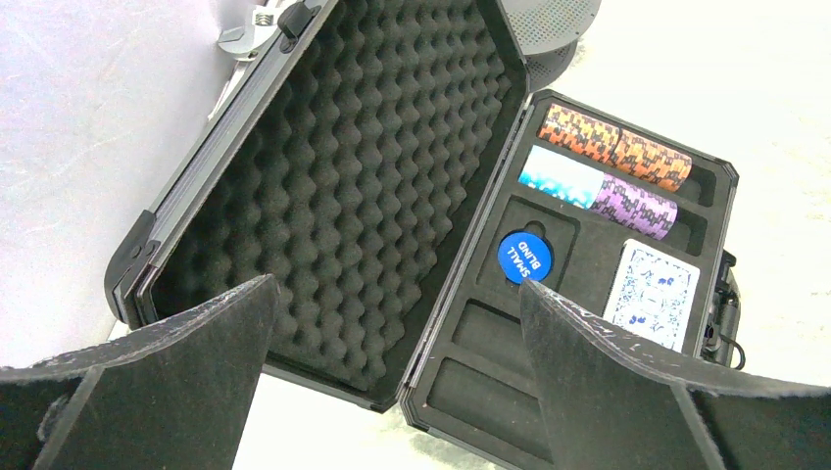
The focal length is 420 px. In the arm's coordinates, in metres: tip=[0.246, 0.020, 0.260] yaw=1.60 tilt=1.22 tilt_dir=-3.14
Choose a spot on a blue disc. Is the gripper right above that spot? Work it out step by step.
Blue disc: at (526, 257)
Where the gripper would land: (390, 341)
Gap right in the image ≈ 0.120 m
Gap up in the image ≈ 0.078 m
Image right, in the arm's axes = (cos(yaw), sin(yaw)) = (cos(1.60), sin(1.60)) = (-0.029, 1.000)
Image up, in the arm's axes = (-sin(yaw), cos(yaw)) = (-1.000, -0.029)
Move = gap right · image right + gap up · image up = 0.120 · (-0.029, 1.000) + 0.078 · (-1.000, -0.029) = (-0.081, 0.118) m
Target = tip + move = (0.246, 0.020) + (-0.081, 0.118) = (0.165, 0.138) m
Distance to move = √((-0.081)² + 0.118²) = 0.143 m
Lined up (within 0.02 m)? 0.143 ≥ 0.02, so no
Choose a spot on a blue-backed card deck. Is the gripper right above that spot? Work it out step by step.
Blue-backed card deck: at (656, 279)
Where the gripper would land: (390, 341)
Gap right in the image ≈ 0.222 m
Gap up in the image ≈ 0.053 m
Image right, in the arm's axes = (cos(yaw), sin(yaw)) = (cos(1.60), sin(1.60)) = (-0.029, 1.000)
Image up, in the arm's axes = (-sin(yaw), cos(yaw)) = (-1.000, -0.029)
Move = gap right · image right + gap up · image up = 0.222 · (-0.029, 1.000) + 0.053 · (-1.000, -0.029) = (-0.059, 0.220) m
Target = tip + move = (0.246, 0.020) + (-0.059, 0.220) = (0.187, 0.240) m
Distance to move = √((-0.059)² + 0.220²) = 0.228 m
Lined up (within 0.02 m)? 0.228 ≥ 0.02, so no
